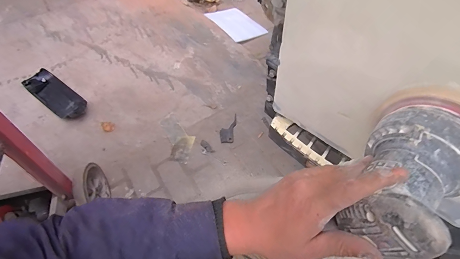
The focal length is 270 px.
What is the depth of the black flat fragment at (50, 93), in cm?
115.3
